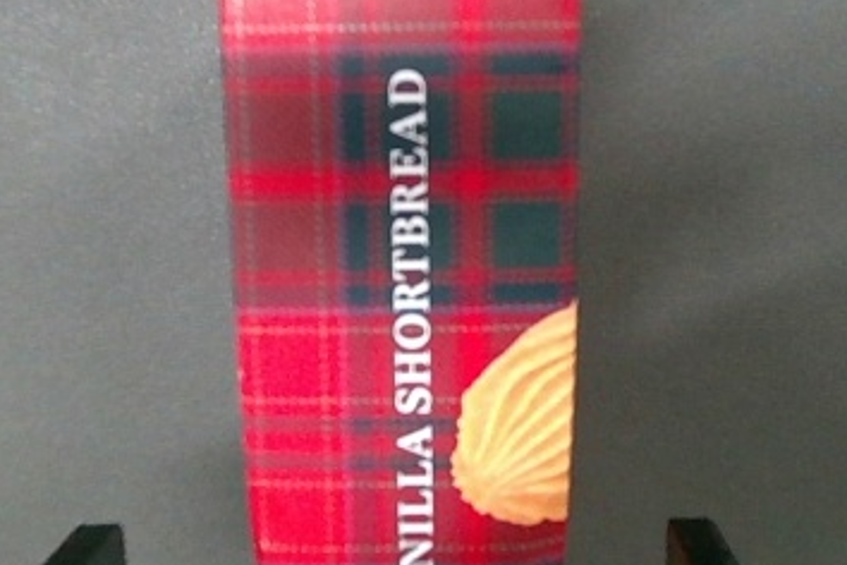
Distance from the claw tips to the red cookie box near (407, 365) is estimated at 0.06 metres.
